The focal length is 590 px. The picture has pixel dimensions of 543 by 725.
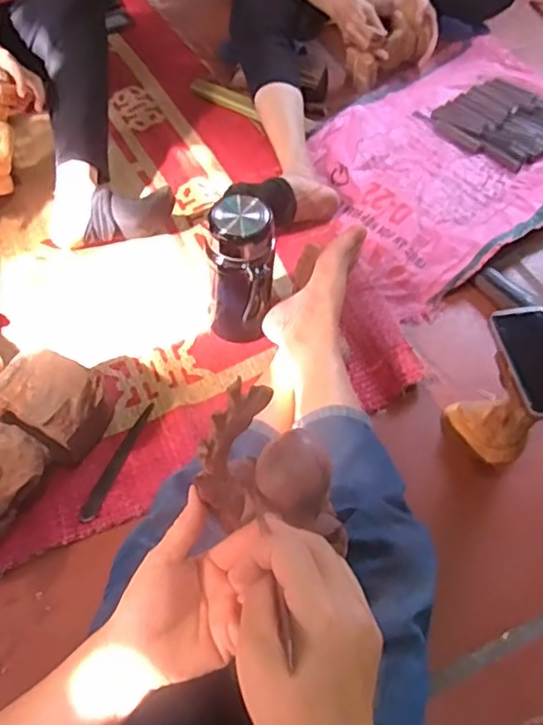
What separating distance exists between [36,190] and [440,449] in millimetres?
848

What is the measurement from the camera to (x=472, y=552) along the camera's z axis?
76.3cm

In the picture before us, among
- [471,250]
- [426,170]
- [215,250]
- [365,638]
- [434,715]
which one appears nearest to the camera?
[365,638]

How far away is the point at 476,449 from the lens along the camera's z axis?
82.9 cm

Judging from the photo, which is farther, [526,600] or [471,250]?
[471,250]

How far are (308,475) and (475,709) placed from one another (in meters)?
0.484

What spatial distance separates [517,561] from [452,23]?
122.8 centimetres

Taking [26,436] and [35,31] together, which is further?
[35,31]

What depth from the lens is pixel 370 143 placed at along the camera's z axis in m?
1.184

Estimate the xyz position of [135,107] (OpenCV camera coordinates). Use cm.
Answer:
(-28.1, -51.3, 127.1)

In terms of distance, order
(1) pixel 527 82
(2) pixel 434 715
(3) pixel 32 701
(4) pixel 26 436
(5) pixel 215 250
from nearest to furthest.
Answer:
(3) pixel 32 701, (2) pixel 434 715, (4) pixel 26 436, (5) pixel 215 250, (1) pixel 527 82

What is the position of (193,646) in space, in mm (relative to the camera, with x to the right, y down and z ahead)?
(-51, 188, 369)

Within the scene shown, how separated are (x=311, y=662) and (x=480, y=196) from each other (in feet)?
3.420

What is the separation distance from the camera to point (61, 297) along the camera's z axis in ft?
3.232

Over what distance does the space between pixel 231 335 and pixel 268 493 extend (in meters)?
0.579

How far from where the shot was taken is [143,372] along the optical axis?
0.899m

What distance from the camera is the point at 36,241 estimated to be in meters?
1.066

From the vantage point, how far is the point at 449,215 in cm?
108.8

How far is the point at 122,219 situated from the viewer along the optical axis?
1020mm

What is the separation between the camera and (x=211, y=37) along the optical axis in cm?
139.8

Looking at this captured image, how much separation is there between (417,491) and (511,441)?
0.463 ft

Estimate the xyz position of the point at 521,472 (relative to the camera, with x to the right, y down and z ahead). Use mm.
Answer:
(346, 156, 832)

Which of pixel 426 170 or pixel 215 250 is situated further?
pixel 426 170
